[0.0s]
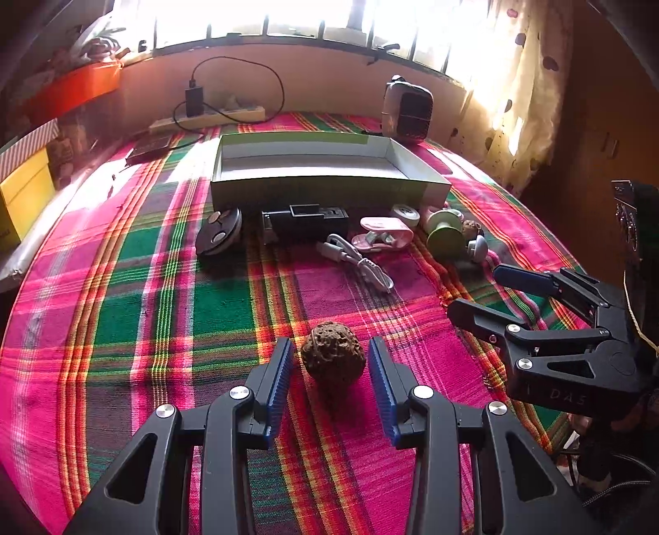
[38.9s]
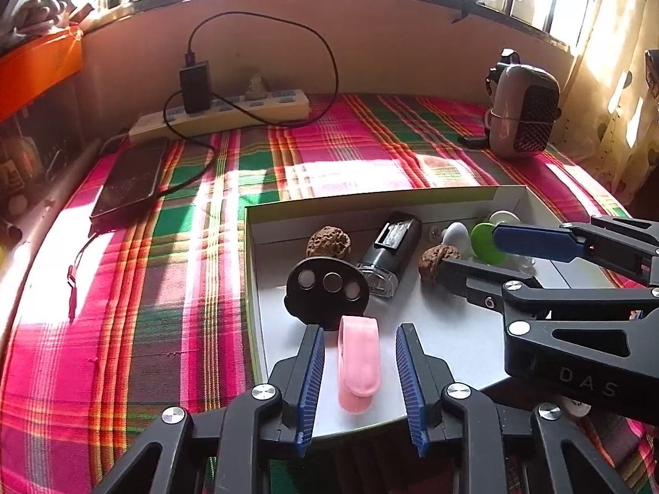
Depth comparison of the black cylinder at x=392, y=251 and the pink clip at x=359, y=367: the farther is the black cylinder.
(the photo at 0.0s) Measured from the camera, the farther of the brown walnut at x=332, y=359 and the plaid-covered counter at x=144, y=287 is the plaid-covered counter.
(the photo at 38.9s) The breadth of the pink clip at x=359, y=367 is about 2.0 centimetres.
